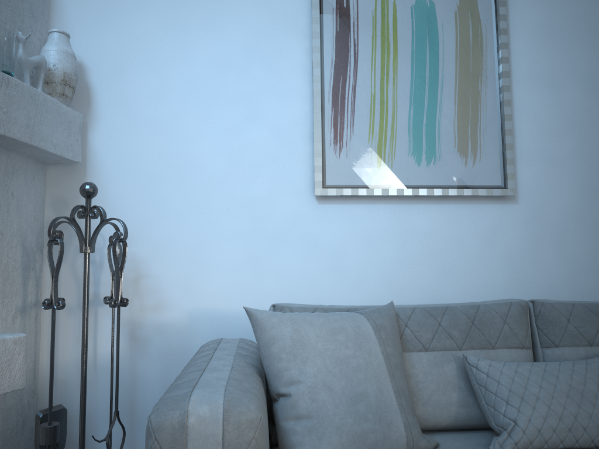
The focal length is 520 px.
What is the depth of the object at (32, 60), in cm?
208.7
